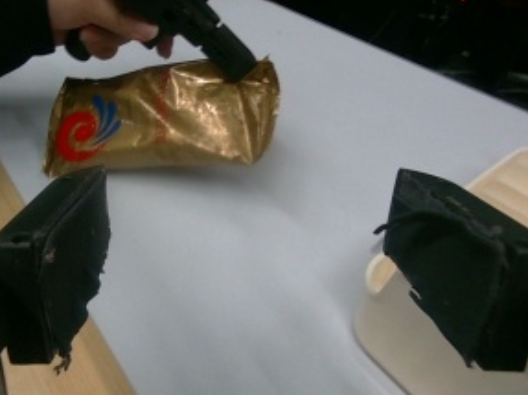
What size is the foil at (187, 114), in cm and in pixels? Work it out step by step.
True size ~ 18.8 cm
Edges: (51, 122), (277, 109)
Apparent size = sqrt((277 - 51)**2 + (122 - 109)**2) = 226 px
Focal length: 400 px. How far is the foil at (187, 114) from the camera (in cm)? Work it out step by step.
Distance = focal length * true size / apparent size = 400 * 18.8 / 226 = 33.3 cm
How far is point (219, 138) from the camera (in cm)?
30.3
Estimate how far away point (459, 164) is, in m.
0.37
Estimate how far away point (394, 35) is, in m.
1.61
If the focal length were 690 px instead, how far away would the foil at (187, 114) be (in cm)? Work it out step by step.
Distance = focal length * true size / apparent size = 690 * 18.8 / 226 = 57.4 cm
